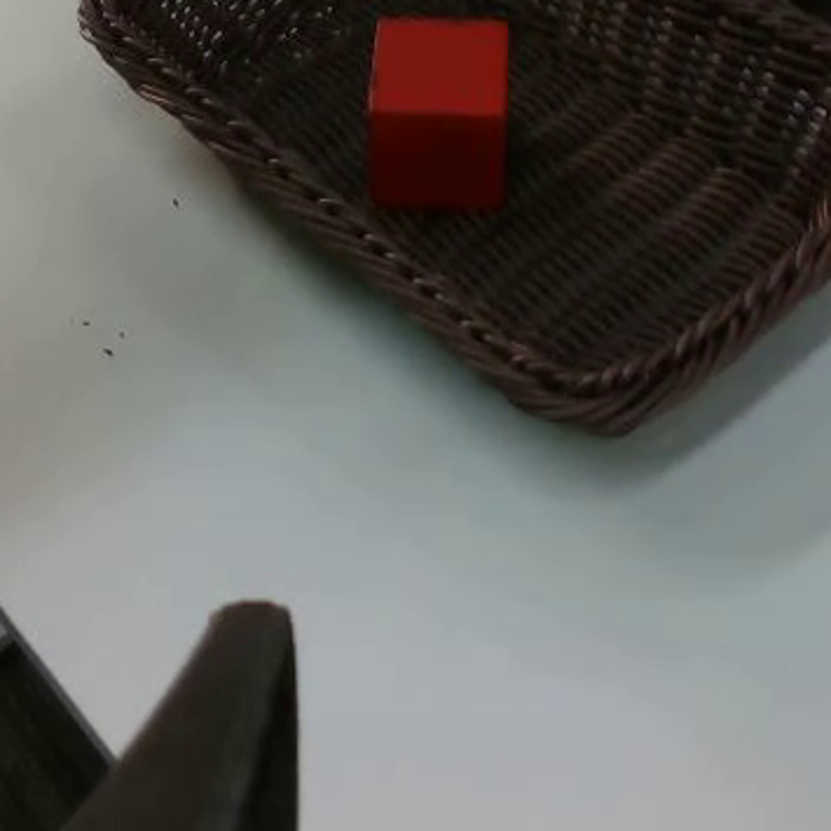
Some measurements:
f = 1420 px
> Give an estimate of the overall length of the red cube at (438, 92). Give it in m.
0.068 metres.
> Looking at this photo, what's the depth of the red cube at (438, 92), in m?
0.496 metres.
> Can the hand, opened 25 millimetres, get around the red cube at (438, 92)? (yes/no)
No.
